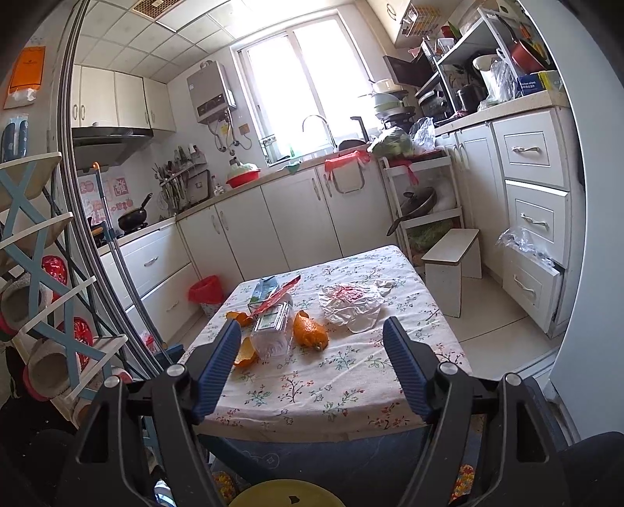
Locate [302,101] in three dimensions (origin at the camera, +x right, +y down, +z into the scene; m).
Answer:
(-0.079, -1.372, 1.730)

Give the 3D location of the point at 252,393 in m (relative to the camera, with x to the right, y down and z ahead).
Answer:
(-0.083, 0.185, 0.294)

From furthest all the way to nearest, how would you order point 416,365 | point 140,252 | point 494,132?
1. point 140,252
2. point 494,132
3. point 416,365

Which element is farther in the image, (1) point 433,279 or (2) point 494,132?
(1) point 433,279

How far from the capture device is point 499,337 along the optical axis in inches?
25.01

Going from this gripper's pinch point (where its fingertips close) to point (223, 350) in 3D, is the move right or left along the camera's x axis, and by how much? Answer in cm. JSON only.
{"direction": "left", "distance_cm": 3.7}

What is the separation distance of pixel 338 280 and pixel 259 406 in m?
0.356

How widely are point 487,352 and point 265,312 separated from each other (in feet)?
2.439

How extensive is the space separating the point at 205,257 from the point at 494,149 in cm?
185.8

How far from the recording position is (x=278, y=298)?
427 millimetres

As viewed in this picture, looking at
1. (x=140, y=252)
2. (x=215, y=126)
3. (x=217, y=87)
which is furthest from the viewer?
(x=215, y=126)

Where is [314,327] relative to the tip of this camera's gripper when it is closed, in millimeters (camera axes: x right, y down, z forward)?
(3, 68, 239)

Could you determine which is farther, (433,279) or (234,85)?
(234,85)

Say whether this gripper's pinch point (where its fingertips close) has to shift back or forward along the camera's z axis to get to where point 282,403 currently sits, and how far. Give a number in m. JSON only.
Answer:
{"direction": "forward", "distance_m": 0.134}

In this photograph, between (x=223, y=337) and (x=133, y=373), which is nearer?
(x=223, y=337)

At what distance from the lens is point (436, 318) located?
1.036ft

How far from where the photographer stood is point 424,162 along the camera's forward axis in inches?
39.98

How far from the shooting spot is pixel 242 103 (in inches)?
67.66

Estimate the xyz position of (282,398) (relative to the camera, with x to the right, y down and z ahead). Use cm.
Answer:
(-3.8, 17.6, 27.2)

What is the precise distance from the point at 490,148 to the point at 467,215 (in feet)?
1.577

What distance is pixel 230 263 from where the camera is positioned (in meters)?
1.678

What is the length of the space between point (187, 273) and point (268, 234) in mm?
705

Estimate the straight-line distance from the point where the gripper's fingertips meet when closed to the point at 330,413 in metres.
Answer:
0.170

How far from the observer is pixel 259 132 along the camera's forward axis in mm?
1824

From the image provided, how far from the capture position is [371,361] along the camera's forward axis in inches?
11.41

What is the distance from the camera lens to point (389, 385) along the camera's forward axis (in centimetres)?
23.9

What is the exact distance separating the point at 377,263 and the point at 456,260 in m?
0.431
